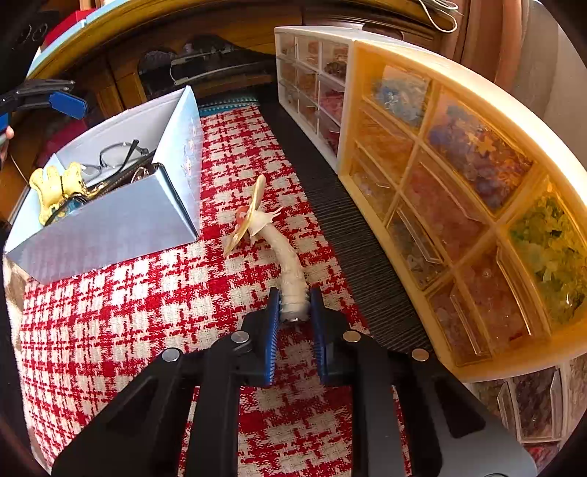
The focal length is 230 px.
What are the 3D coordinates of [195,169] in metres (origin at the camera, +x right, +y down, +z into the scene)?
(-0.083, -0.057, 0.172)

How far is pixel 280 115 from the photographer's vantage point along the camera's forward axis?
0.847 ft

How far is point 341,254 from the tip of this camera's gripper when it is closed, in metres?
0.043

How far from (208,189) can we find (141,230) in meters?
0.074

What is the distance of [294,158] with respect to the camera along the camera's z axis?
203 millimetres

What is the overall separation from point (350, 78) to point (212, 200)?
13.7cm

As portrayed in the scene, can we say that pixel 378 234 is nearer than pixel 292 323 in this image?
No

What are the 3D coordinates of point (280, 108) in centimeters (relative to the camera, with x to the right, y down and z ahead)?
(-1.8, -17.4, 27.1)

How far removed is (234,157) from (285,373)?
189mm

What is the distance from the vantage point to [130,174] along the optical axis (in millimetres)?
152

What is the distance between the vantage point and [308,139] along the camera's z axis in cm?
22.3

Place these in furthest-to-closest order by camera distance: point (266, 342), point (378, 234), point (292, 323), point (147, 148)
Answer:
point (147, 148) → point (378, 234) → point (292, 323) → point (266, 342)

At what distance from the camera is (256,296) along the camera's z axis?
0.130m

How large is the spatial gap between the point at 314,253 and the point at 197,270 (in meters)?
0.078

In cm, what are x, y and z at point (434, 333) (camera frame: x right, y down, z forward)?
(8.5, 5.8, 10.7)

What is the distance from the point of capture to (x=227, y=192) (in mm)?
178

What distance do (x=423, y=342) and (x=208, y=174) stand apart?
0.216 m

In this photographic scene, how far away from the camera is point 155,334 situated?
113 millimetres

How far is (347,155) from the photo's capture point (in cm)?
16.3

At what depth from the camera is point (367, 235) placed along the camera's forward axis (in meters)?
0.154

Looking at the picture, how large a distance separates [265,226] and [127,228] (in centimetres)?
9.1

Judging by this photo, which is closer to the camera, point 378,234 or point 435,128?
point 435,128

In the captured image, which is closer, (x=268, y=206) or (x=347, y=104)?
(x=347, y=104)

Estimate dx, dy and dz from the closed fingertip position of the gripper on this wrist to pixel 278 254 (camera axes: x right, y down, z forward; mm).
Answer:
(-10, -26, 5)

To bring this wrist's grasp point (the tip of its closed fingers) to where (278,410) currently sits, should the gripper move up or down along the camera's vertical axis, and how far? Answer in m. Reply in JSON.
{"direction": "down", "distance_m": 0.054}

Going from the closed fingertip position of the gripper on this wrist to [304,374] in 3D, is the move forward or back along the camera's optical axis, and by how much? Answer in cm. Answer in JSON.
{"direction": "back", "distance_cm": 2.6}

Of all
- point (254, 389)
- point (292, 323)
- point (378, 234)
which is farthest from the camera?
point (378, 234)
